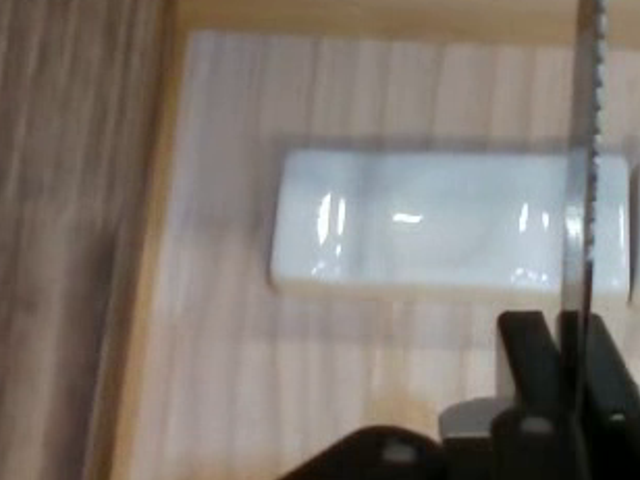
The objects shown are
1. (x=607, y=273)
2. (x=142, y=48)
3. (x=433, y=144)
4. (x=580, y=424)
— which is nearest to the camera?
(x=580, y=424)

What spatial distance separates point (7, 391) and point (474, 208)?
0.491ft

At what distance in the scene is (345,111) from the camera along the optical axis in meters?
0.402

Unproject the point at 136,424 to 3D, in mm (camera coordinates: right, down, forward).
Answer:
(-57, 57, 394)

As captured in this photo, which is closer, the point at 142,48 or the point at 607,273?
the point at 142,48

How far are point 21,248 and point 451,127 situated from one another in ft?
0.511

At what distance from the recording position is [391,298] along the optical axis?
1.254 ft

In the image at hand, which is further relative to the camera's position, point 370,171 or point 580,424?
point 370,171

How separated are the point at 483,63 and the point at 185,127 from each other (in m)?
0.098

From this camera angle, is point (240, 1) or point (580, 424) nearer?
point (580, 424)

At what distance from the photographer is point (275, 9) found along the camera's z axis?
0.385m

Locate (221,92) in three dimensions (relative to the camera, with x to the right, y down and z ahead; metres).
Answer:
(-0.032, -0.048, 0.409)

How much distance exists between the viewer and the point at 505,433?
140 mm

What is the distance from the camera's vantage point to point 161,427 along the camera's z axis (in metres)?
0.393

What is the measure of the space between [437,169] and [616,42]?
2.71 inches

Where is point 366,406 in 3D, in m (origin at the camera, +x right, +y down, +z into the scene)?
(0.014, 0.050, 0.384)

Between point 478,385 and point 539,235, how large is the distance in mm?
50

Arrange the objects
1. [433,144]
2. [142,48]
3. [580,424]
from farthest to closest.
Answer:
[433,144]
[142,48]
[580,424]

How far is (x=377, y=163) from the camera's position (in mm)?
380

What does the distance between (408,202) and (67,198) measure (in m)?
0.117

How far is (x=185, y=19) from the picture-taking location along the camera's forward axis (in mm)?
405

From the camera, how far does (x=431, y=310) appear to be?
1.262 feet

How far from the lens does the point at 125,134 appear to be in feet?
0.963
